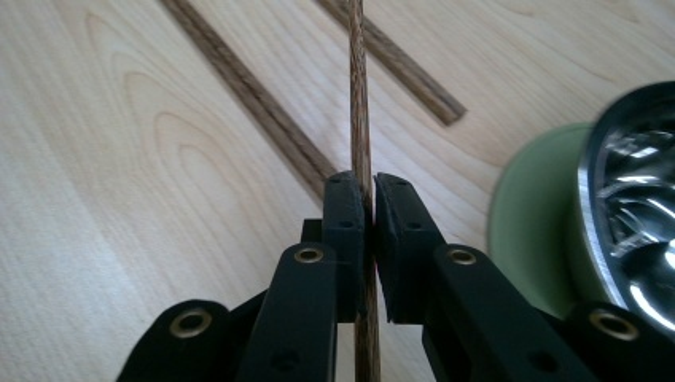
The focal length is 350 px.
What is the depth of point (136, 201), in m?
0.15
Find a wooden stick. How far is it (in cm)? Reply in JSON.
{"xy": [311, 163], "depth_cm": 15.8}
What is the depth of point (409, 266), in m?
0.08
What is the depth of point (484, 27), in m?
0.21
